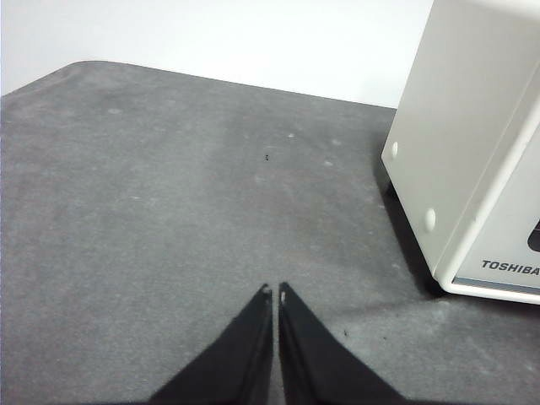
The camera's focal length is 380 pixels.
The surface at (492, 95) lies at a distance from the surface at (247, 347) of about 222 millimeters.
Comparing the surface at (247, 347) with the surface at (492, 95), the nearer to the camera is the surface at (247, 347).
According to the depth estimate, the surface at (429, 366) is 245 millimeters from the camera.
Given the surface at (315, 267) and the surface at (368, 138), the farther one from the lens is the surface at (368, 138).
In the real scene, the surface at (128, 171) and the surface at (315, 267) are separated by 211 millimeters, point to point.
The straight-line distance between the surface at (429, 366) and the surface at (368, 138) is 371 millimeters.
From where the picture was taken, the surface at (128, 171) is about 383 millimeters away.
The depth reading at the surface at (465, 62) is 270 millimeters.
